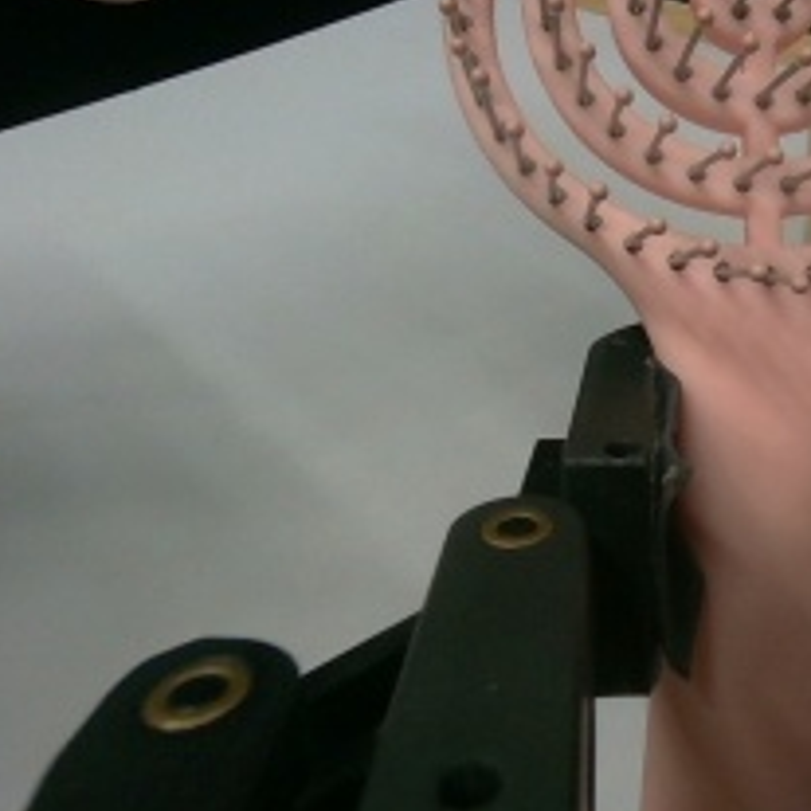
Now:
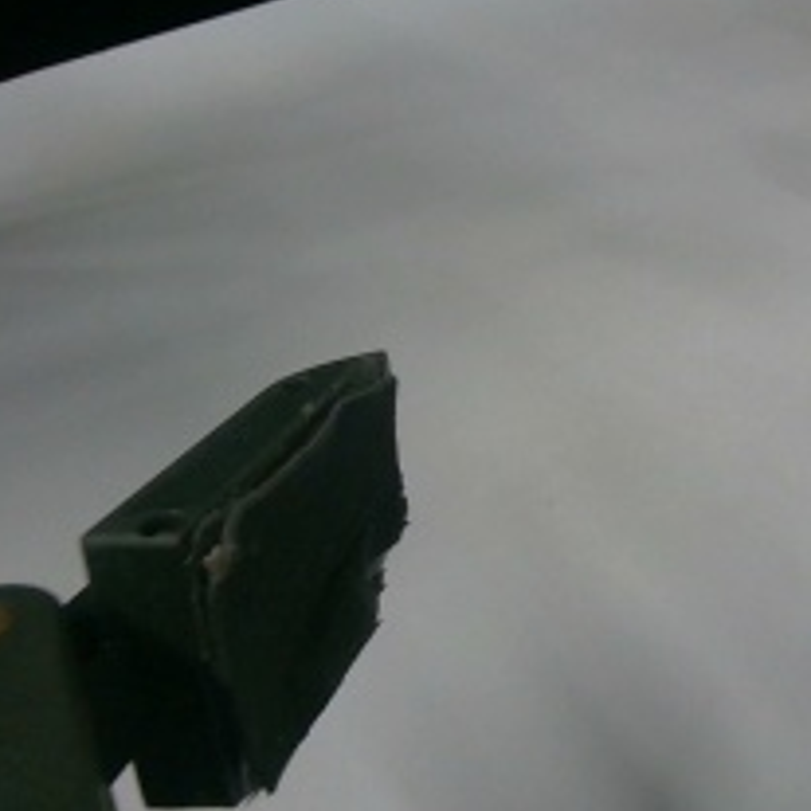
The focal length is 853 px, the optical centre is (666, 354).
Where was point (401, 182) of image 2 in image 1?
[249, 328]
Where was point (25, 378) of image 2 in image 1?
out of view
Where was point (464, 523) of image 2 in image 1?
hidden
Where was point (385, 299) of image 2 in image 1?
[235, 480]
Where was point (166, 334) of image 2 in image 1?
out of view
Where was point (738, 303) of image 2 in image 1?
hidden
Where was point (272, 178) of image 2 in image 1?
[96, 327]
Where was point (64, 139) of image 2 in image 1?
out of view
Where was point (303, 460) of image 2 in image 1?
on the gripper
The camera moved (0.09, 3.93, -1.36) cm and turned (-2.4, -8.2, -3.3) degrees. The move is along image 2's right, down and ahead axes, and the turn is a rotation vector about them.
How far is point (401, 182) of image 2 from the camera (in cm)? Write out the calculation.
Match in image 1: (249, 328)
Lens distortion: small
Corrected for the turn = (249, 328) rotated by (2.4, 8.2, 3.3) degrees = (393, 275)
Shift in y = 275 - 182 = 93 px
Pixels from centre = 275 - 354 = -79 px
Depth = (focal length * move down - pixels from centre * move ahead) / shift = (853 * 3.93 - (-79) * (-1.36)) / 93 = (3352.29 - 107.44) / 93 = 3244.85 / 93 = 34.9 cm
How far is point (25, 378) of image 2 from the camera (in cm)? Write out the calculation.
Match in image 1: out of view, so can't triangulate
Depth: about 27.8 cm
